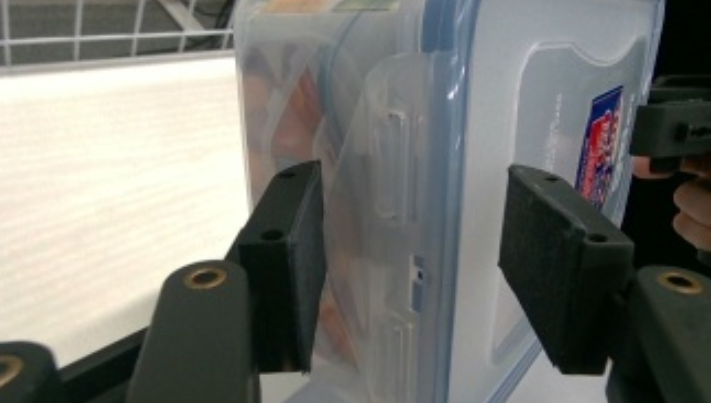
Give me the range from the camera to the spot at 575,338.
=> 8.0 cm
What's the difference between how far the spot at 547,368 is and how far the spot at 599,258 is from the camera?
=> 42.9 cm
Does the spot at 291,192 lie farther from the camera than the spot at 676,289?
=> yes
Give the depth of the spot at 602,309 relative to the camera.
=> 7.8 cm
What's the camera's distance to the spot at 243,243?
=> 8.0 cm
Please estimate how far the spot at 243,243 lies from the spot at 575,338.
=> 5.9 cm
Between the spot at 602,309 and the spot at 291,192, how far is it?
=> 6.1 cm
